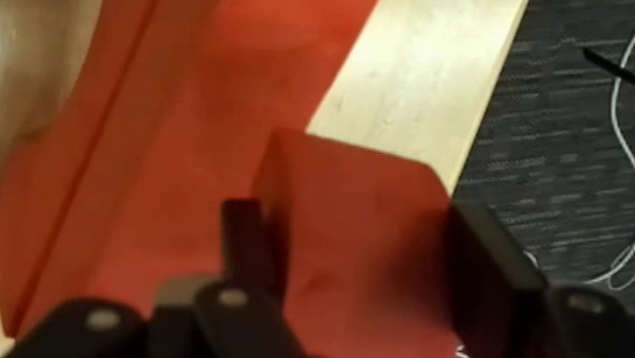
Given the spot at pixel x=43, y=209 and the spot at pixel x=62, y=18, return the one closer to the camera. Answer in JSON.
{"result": "spot at pixel x=43, y=209"}
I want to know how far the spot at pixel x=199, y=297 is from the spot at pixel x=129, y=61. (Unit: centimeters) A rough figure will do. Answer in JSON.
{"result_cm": 11}
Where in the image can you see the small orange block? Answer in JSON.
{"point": [366, 286]}
